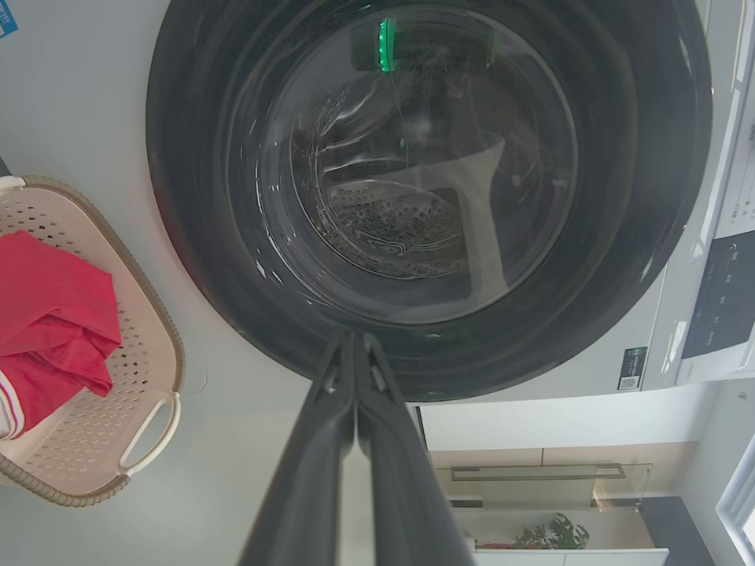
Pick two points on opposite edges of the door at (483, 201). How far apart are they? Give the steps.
True size ≈ 42.2 cm
Opposite edges: (159, 201), (694, 201)
Size in the image = 694 − 159 = 535 px
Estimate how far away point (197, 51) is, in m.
0.279
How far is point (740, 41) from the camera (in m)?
0.248
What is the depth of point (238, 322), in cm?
39.2
